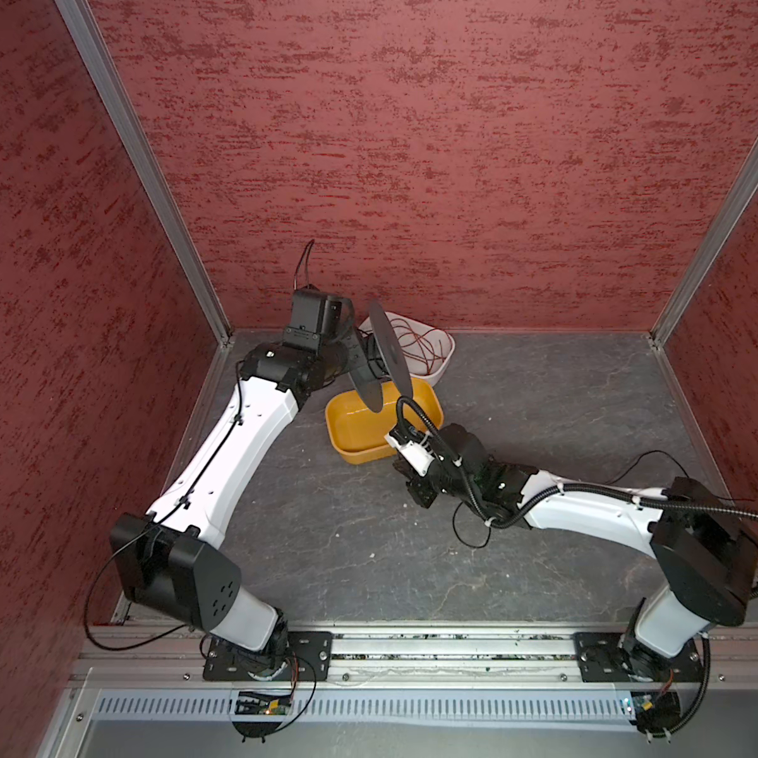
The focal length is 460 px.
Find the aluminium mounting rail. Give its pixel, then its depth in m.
(366, 659), 0.773 m
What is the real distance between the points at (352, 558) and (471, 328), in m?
0.682
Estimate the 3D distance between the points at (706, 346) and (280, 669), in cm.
110.4
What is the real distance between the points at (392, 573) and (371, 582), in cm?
4.2
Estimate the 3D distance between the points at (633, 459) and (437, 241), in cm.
64.8
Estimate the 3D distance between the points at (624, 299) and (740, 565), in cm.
83.7
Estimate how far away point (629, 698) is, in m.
0.736
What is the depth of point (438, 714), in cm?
71.2
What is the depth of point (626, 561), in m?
0.865
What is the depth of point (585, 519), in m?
0.547
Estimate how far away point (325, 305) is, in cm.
59.9
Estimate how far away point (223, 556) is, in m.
0.447
